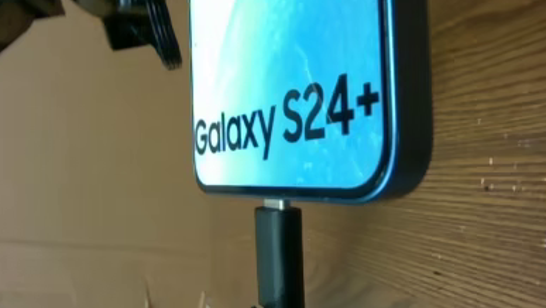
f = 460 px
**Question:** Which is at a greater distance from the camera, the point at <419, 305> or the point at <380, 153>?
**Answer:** The point at <419, 305>

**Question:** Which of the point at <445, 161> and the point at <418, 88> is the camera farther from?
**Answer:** The point at <445, 161>

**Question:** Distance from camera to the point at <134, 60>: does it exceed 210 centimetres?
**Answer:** No

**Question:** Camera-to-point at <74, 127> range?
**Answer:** 82 centimetres

